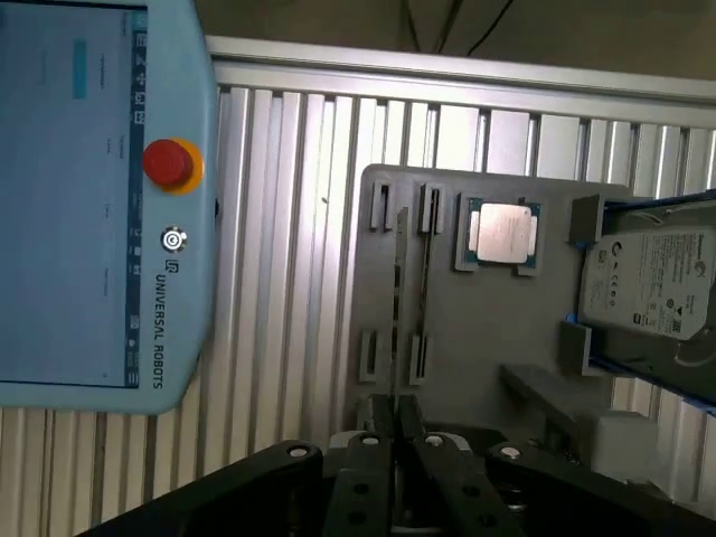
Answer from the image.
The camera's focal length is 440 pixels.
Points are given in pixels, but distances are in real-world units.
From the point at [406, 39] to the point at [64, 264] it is 1.109 meters.
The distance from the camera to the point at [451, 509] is 0.077 meters.
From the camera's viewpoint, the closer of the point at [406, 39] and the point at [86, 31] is the point at [86, 31].
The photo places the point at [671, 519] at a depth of 0.074 meters.
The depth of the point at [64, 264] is 0.305 meters.
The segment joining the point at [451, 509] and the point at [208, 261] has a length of 0.260 meters.
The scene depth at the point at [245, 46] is 0.330 meters.
